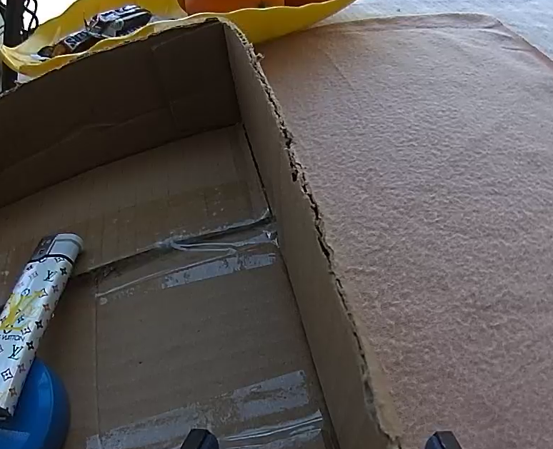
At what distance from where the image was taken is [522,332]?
131 millimetres

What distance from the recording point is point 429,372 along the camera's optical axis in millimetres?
127

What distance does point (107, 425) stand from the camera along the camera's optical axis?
12.7cm

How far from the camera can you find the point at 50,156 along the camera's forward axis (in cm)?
21.4

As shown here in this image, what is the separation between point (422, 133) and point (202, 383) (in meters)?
0.155

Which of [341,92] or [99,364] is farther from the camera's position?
[341,92]

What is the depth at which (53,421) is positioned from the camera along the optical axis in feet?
0.396

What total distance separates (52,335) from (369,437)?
136 millimetres

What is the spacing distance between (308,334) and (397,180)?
87 millimetres

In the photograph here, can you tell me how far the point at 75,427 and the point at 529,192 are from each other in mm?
206

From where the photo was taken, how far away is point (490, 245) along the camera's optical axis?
15.7 cm

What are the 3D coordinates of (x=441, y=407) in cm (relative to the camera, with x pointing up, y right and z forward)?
(-5.4, 5.0, 11.8)

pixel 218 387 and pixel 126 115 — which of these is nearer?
pixel 218 387

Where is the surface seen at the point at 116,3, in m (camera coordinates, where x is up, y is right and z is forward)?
(0.217, -0.152, 0.362)

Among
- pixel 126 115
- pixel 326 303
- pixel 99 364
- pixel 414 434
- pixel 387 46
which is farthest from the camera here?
pixel 387 46

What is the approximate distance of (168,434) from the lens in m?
0.122

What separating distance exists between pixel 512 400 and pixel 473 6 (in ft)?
1.182

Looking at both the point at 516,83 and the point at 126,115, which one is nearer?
the point at 126,115

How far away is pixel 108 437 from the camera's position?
12.4cm

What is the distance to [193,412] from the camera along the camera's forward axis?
127mm

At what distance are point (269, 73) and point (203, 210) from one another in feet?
0.408

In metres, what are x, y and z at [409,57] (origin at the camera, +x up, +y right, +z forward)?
(0.113, 0.082, 0.265)

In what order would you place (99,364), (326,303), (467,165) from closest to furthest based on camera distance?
(326,303), (99,364), (467,165)
